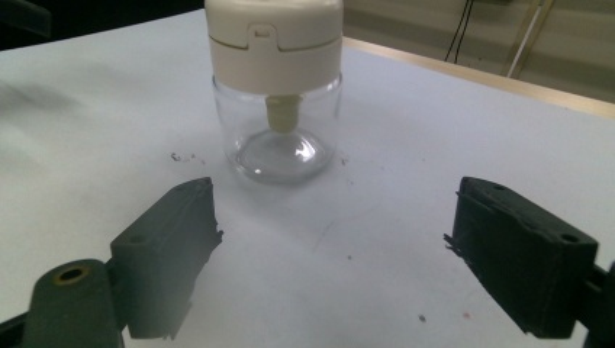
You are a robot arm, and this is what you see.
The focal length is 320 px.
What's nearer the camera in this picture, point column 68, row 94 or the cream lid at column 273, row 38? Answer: It looks like the cream lid at column 273, row 38 is nearer.
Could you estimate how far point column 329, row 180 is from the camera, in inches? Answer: Somewhere near 8.9 in.
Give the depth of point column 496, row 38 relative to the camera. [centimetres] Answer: Close to 125.7 cm.
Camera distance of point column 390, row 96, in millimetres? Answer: Approximately 331 mm.
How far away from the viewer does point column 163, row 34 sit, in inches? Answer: About 18.7 in.
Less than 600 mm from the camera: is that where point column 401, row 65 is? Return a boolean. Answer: true
